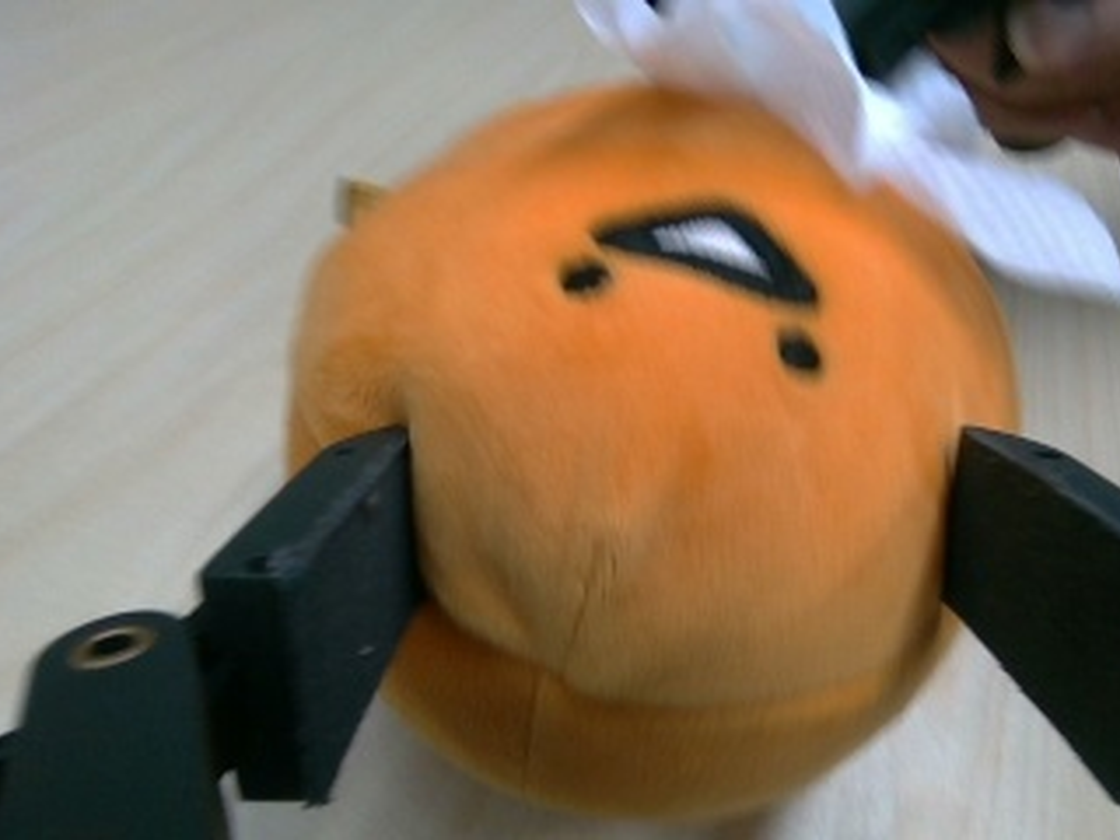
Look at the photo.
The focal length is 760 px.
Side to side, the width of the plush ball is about 8.4 cm.
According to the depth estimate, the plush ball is 8.4 cm from the camera.
